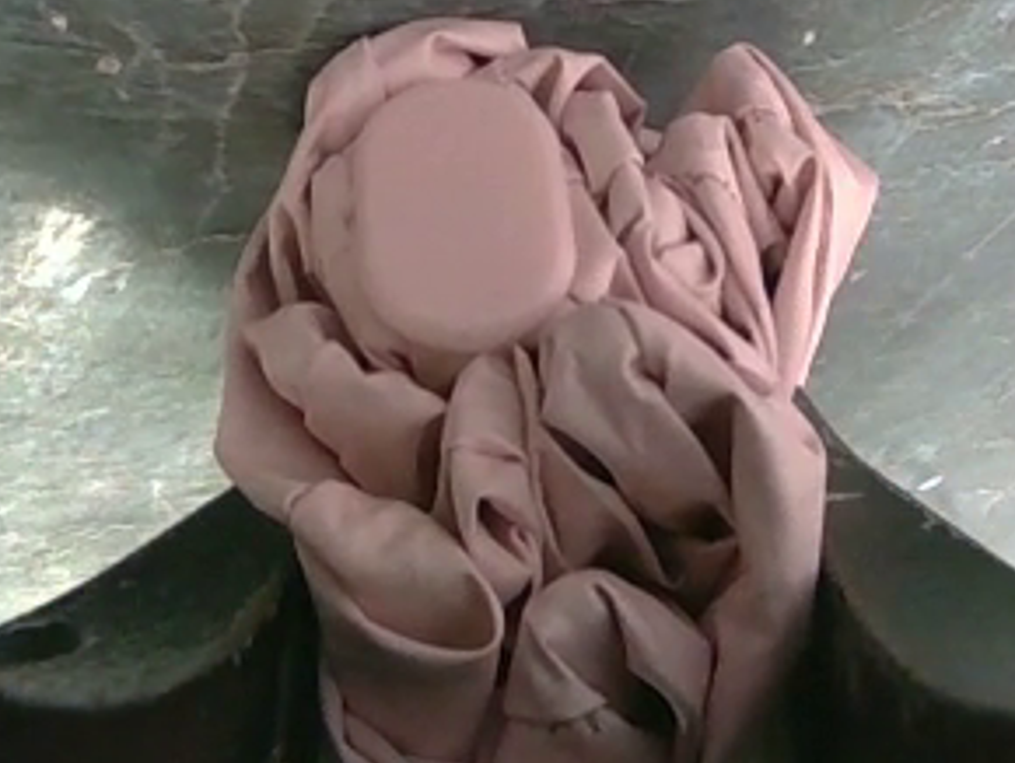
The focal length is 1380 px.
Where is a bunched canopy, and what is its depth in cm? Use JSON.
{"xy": [526, 470], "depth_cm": 9.2}
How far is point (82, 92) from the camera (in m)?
0.097
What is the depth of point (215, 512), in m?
0.095
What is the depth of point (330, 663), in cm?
8.8
